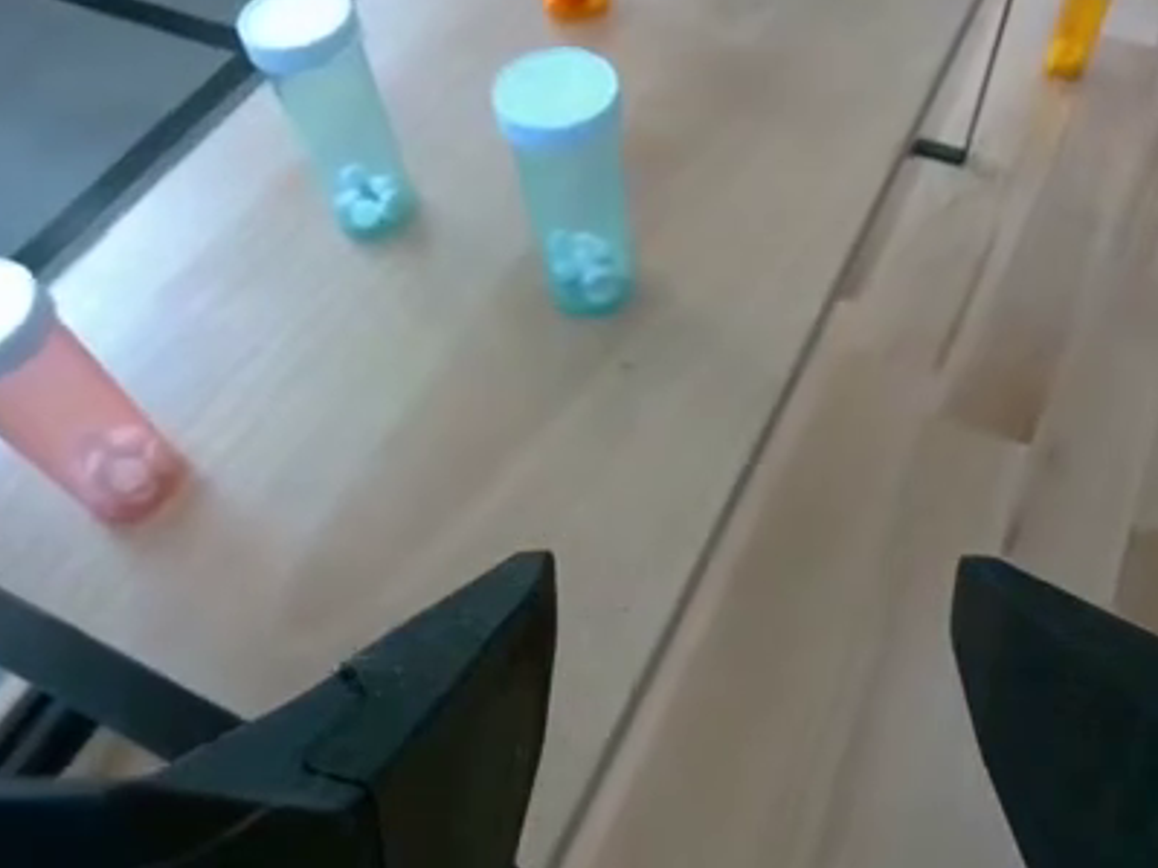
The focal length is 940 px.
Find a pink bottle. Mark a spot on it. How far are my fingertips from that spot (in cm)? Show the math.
Where the fingertips would meet: pixel (775, 602), depth ≈ 11.0 cm
Pink bottle: pixel (30, 387), depth ≈ 17.2 cm
Ahead = object depth - fingertip depth = 17.2 - 11.0 = 6.2 cm
Right of the fingertips ≈ -13.2 cm
Down from the fingertips ≈ -2.8 cm
Straight-line distance = √(ahead² + right² + down²) = √(6.2² + (-13.2)² + (-2.8)²) = 14.8 cm
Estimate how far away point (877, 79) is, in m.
0.29
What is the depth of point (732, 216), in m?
0.26
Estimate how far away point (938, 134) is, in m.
0.49
